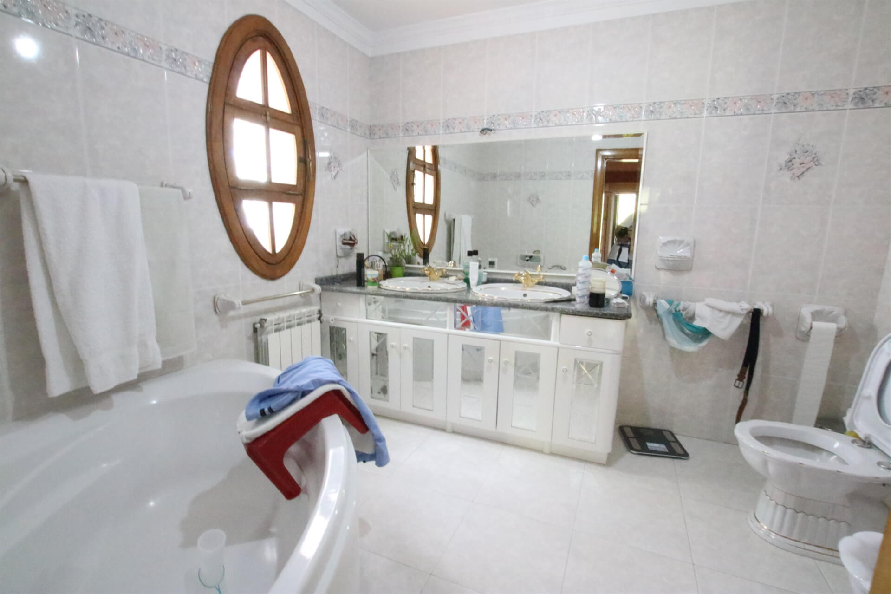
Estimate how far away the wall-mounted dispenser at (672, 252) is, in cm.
214.1
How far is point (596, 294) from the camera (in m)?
1.931
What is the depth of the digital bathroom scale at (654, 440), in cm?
219.5
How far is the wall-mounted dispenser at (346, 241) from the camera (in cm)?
259.6
